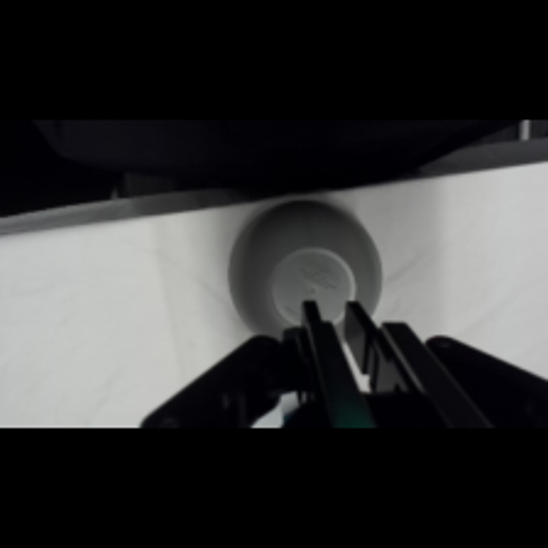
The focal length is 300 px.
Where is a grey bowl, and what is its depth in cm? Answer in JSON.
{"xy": [294, 253], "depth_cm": 28.3}
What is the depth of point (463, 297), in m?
0.348
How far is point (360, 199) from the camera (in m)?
0.325
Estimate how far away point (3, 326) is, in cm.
33.9
